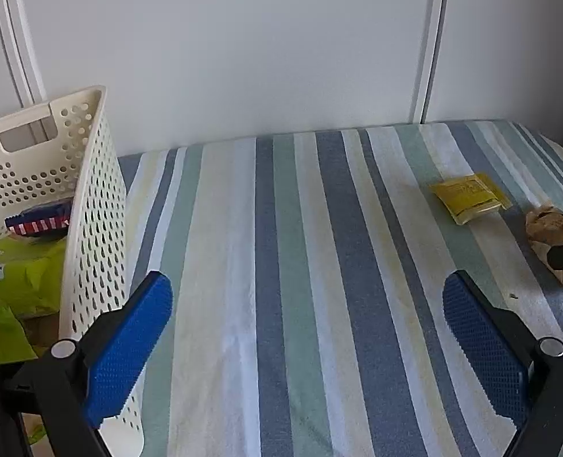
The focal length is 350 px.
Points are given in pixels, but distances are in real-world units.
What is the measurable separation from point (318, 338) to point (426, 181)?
0.646 ft

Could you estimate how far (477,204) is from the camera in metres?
0.29

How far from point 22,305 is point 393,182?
318 mm

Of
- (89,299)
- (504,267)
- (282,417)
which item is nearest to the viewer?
(89,299)

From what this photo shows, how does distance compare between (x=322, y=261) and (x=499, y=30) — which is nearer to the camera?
(x=322, y=261)

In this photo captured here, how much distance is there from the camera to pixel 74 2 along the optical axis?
234 millimetres

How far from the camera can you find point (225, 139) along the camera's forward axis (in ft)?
1.24

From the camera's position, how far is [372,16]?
0.968 ft

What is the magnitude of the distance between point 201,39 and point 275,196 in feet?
0.54

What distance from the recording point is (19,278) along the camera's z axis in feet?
0.50

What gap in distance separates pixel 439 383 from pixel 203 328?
6.30 inches

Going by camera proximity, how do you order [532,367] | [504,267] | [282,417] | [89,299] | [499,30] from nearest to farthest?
1. [532,367]
2. [89,299]
3. [282,417]
4. [504,267]
5. [499,30]

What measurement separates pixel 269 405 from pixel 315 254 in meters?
0.12

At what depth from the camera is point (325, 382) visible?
20.6cm

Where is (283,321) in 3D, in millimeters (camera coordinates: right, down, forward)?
(1, 64, 237)

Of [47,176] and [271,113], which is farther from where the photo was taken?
[271,113]

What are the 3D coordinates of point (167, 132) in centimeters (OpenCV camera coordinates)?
(-12.4, -10.0, 35.7)

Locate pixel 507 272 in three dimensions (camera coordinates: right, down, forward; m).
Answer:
(0.186, 0.043, 0.251)

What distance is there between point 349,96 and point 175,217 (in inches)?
8.78

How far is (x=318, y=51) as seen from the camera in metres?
0.32

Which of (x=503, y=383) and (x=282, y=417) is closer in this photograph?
(x=503, y=383)

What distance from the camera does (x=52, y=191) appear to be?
0.31 m

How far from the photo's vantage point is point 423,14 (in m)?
0.30
